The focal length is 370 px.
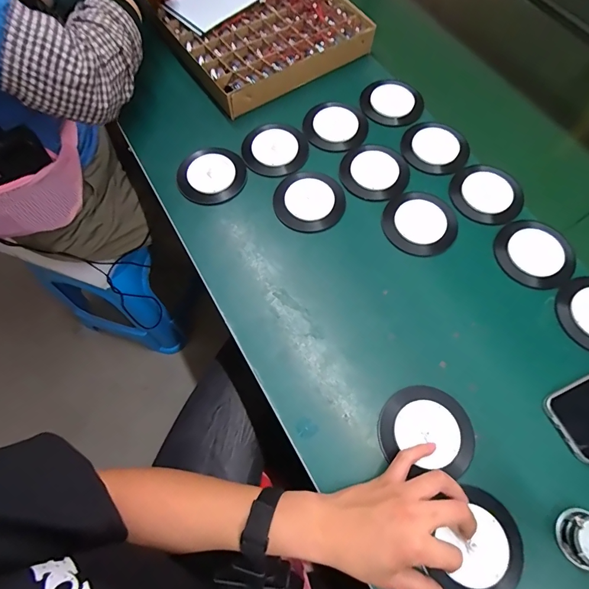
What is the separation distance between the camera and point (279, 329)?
45.3 centimetres

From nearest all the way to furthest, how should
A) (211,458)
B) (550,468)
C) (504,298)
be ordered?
1. (550,468)
2. (504,298)
3. (211,458)

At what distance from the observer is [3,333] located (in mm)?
1385

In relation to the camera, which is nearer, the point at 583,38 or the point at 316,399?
the point at 316,399

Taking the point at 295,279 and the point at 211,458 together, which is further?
the point at 211,458

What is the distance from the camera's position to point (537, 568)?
0.380 m

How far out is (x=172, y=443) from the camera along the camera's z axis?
570mm

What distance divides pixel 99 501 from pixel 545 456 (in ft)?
1.474

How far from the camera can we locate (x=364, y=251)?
1.635 ft

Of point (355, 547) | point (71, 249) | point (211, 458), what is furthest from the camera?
point (71, 249)

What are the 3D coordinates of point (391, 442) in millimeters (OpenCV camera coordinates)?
(105, 159, 395)

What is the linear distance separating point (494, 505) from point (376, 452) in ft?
0.414

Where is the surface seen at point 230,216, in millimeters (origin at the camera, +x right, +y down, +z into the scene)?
(-90, -110, 517)

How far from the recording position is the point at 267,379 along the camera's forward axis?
431 mm

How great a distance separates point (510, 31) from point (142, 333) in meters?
1.167

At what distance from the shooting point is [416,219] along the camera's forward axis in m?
0.506

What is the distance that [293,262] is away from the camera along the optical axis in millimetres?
495

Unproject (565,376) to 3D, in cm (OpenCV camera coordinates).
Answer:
(31.1, 9.4, 42.2)

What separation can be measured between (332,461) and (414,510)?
9.5cm

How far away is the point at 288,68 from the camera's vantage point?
0.587 m

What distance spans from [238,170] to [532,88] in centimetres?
77.1

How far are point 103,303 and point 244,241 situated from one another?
879 mm

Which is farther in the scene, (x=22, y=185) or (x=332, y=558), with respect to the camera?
(x=22, y=185)
